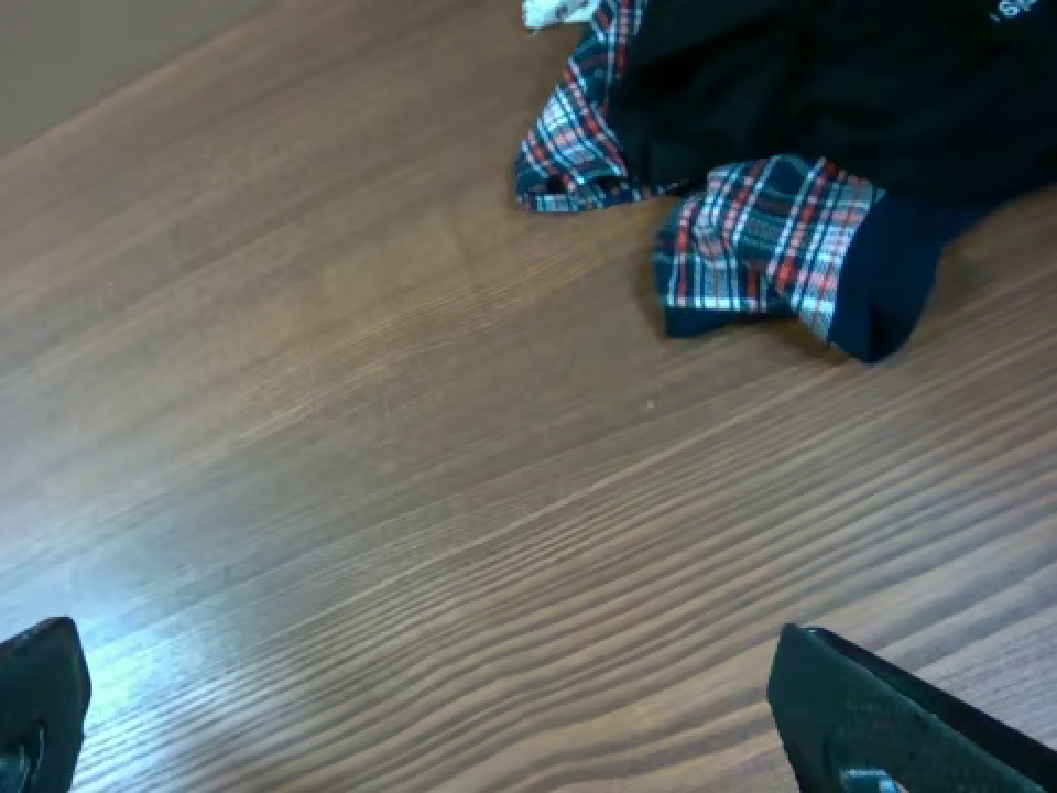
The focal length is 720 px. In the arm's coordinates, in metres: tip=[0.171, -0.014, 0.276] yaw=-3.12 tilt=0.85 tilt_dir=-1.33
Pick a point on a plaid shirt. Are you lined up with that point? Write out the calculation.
Plaid shirt: pixel (763, 227)
Going straight down, the gripper lands at: (582, 681)
Offset right in the picture ≈ 0.111 m
Offset up in the picture ≈ 0.221 m
Picture right, in the arm's axes = (cos(yaw), sin(yaw)) = (cos(-3.12), sin(-3.12)) = (-1.000, -0.022)
Picture up, in the arm's axes = (-sin(yaw), cos(yaw)) = (0.022, -1.000)
Move = offset right × picture right + offset up × picture up = 0.111 × (-1.000, -0.022) + 0.221 × (0.022, -1.000) = (-0.106, -0.223) m
New position = tip + move = (0.171, -0.014) + (-0.106, -0.223) = (0.065, -0.237) m
Length of the move = √((-0.106)² + (-0.223)²) = 0.247 m
Lined up (within 0.02 m)? 0.247 ≥ 0.02, so no
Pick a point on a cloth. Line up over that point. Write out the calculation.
Cloth: pixel (963, 98)
Going straight down, the gripper lands at: (582, 681)
Offset right in the picture ≈ 0.214 m
Offset up in the picture ≈ 0.275 m
Picture right, in the arm's axes = (cos(yaw), sin(yaw)) = (cos(-3.12), sin(-3.12)) = (-1.000, -0.022)
Picture up, in the arm's axes = (-sin(yaw), cos(yaw)) = (0.022, -1.000)
Move = offset right × picture right + offset up × picture up = 0.214 × (-1.000, -0.022) + 0.275 × (0.022, -1.000) = (-0.208, -0.280) m
New position = tip + move = (0.171, -0.014) + (-0.208, -0.280) = (-0.037, -0.294) m
Length of the move = √((-0.208)² + (-0.280)²) = 0.349 m
Lined up already (within 0.02 m)? 0.349 ≥ 0.02, so no
